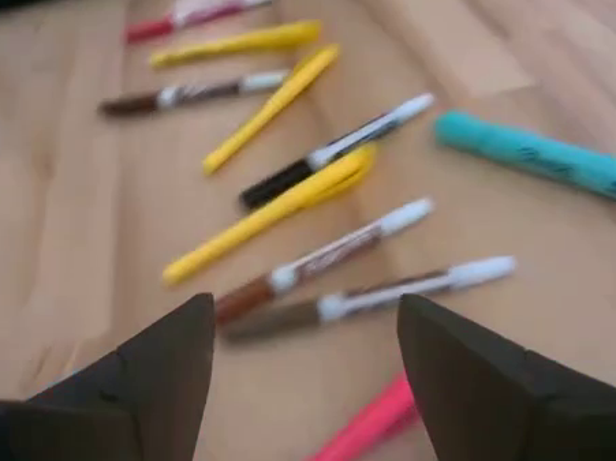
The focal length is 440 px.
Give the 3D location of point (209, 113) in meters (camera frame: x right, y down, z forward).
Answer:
(-0.069, -0.081, 0.303)

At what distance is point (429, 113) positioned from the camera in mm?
282

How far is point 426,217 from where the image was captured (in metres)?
0.236

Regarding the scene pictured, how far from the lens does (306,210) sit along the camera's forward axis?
0.245m

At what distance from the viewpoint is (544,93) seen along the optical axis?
284 mm

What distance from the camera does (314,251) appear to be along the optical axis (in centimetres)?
22.4

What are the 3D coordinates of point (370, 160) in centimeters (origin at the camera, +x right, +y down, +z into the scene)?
(3.5, -4.0, 25.8)

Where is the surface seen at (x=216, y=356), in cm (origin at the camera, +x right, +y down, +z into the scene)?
(-4.2, 5.8, 19.9)

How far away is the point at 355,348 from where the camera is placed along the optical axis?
19.7 cm

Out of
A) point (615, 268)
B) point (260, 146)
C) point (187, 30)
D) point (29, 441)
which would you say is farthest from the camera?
point (187, 30)

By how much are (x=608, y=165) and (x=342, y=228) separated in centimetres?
13.2

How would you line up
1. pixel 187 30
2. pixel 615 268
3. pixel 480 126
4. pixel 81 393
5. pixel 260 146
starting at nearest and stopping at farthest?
pixel 81 393 → pixel 615 268 → pixel 480 126 → pixel 260 146 → pixel 187 30

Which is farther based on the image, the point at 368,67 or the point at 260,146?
the point at 368,67

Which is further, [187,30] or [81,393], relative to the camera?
[187,30]

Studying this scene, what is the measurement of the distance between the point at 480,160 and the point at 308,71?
0.422 ft

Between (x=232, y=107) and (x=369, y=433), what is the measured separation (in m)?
0.224

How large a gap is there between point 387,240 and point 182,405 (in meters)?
0.168

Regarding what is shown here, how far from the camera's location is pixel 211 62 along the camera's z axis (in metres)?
0.340

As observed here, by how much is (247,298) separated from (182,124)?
0.150m

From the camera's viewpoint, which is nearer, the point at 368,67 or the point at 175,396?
the point at 175,396

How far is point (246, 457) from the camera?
6.80 inches

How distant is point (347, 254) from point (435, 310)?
0.126 meters

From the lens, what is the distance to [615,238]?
0.221 metres
